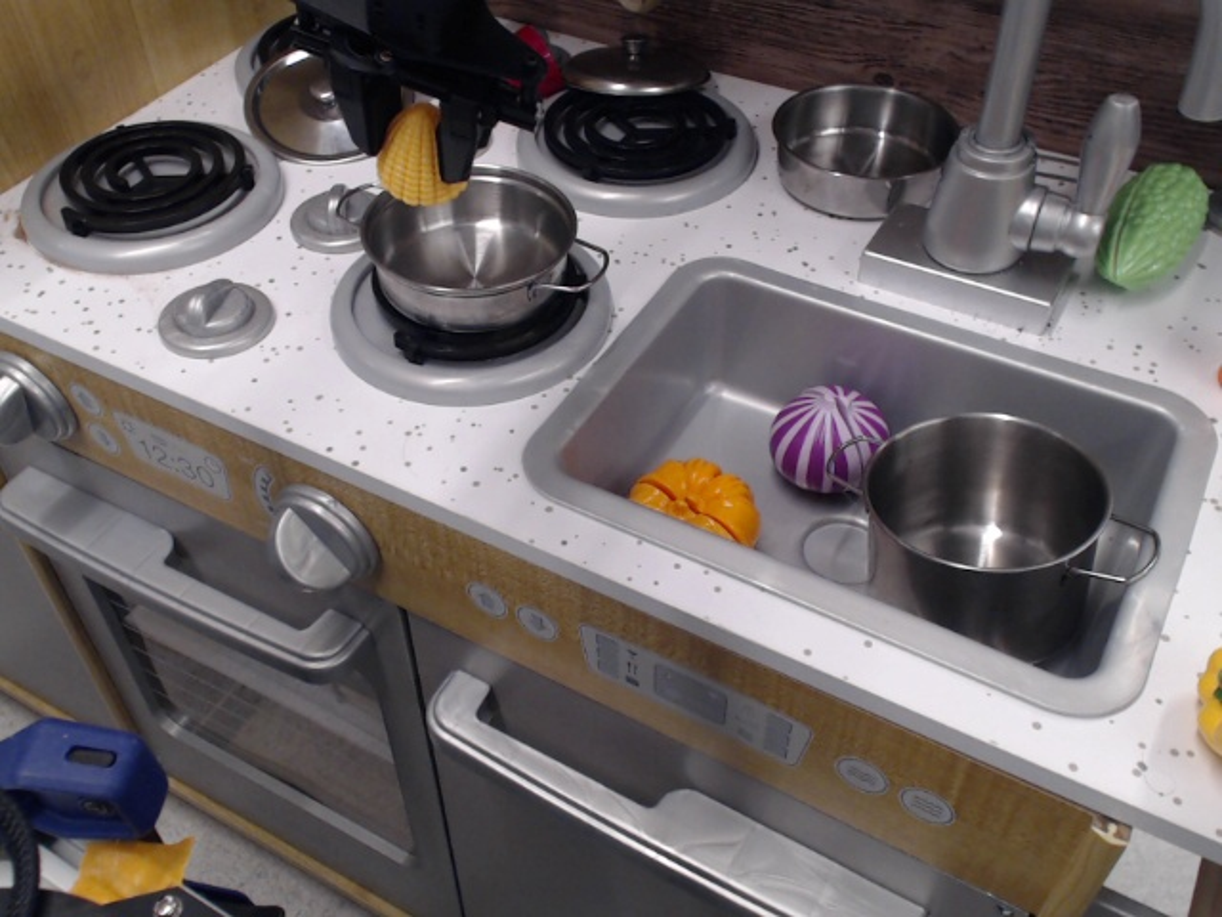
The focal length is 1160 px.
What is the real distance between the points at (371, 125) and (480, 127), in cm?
5.4
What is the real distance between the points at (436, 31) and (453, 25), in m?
0.015
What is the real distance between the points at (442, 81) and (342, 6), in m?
0.043
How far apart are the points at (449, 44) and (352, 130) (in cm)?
6.7
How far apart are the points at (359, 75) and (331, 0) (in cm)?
2.7
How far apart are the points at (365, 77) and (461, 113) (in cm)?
4.1
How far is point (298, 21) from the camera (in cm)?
44.4
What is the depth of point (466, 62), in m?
0.419
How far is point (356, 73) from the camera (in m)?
0.437
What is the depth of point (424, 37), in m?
0.413
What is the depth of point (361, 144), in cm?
47.3
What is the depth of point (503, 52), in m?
0.423
